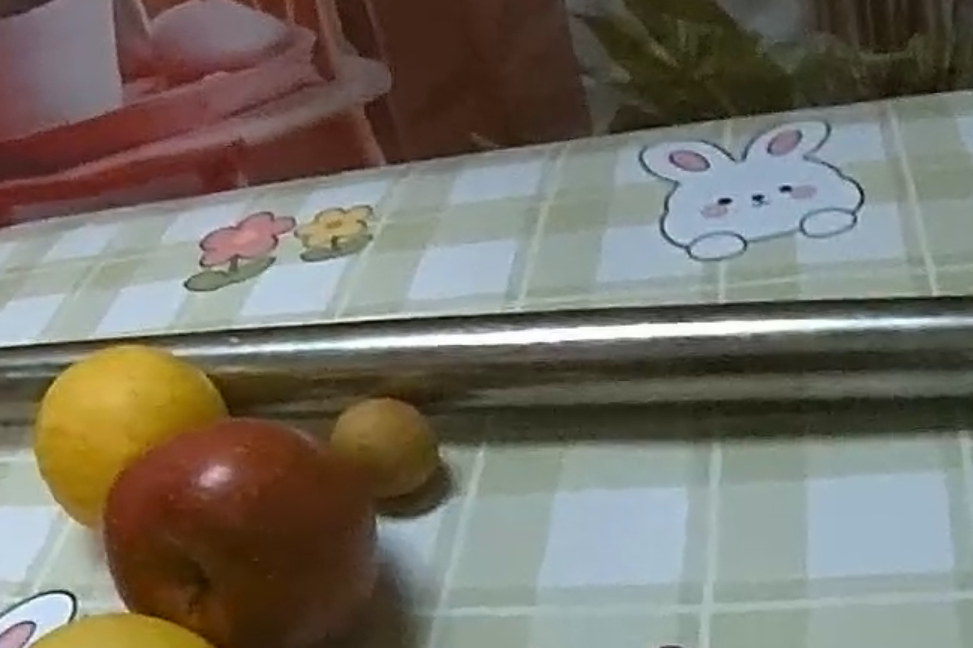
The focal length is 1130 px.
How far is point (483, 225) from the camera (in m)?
0.40
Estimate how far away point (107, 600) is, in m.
0.31
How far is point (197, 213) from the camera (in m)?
0.47
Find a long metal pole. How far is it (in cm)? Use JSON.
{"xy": [873, 347], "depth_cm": 26.2}
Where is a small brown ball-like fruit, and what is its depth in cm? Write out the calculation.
Pixel: (374, 428)
Opposite edges: (354, 404), (426, 486)
Size in pixels = √((426 − 354)² + (486 − 404)²) = 109 px
Actual size ≈ 2.9 cm
Distance from the camera = focal length × actual size ÷ size in pixels = 1130 × 2.9 ÷ 109 = 30.1 cm
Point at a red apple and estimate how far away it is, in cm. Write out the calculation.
Pixel: (240, 530)
Opposite edges: (123, 470), (366, 600)
Size in pixels = √((366 − 123)² + (600 − 470)²) = 276 px
Actual size ≈ 6.3 cm
Distance from the camera = focal length × actual size ÷ size in pixels = 1130 × 6.3 ÷ 276 = 25.8 cm
